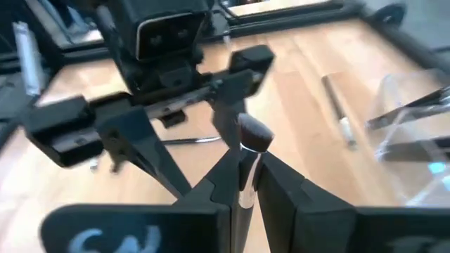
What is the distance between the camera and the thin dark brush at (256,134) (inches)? 3.6
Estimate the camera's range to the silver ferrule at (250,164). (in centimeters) 9.4
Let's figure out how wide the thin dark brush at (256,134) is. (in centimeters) 1.4
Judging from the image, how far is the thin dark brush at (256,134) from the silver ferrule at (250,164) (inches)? 0.5
